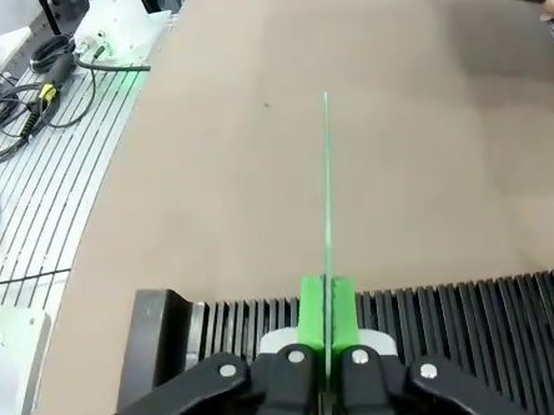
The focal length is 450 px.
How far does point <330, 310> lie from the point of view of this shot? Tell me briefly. Close to 13.0 centimeters.
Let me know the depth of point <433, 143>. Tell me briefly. About 43.2 centimeters.
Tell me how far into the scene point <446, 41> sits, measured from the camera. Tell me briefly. Close to 54.4 centimeters.
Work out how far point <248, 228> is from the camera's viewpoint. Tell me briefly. 40.9 centimeters or so.
